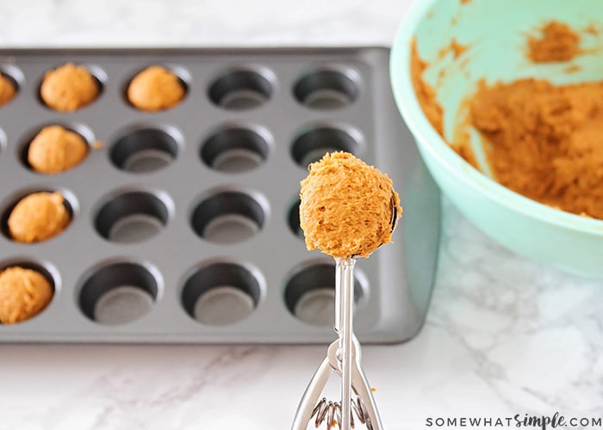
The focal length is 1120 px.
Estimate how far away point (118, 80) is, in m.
0.722
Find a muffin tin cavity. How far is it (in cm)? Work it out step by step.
Position in the image: (319, 292)
Edge pixels: (284, 297), (368, 287)
Span in pixels = √((368 − 284)² + (297 − 287)²) = 85 px
True span ≈ 4.8 cm
Distance = focal length × true span ÷ span in pixels = 1120 × 4.8 ÷ 85 = 63.2 cm
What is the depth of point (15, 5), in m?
0.813
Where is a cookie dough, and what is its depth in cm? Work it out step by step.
Position in the image: (347, 206)
Edge pixels: (326, 154), (367, 256)
Span in pixels = √((367 − 326)² + (256 − 154)²) = 110 px
True span ≈ 4.3 cm
Distance = focal length × true span ÷ span in pixels = 1120 × 4.3 ÷ 110 = 43.8 cm
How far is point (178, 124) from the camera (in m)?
0.699
